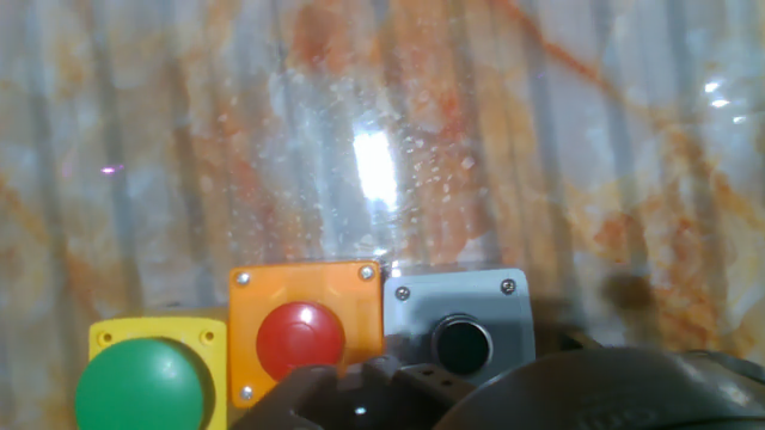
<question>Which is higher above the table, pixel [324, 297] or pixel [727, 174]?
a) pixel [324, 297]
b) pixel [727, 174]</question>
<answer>a) pixel [324, 297]</answer>
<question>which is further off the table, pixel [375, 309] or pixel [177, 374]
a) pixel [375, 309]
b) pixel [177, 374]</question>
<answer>b) pixel [177, 374]</answer>
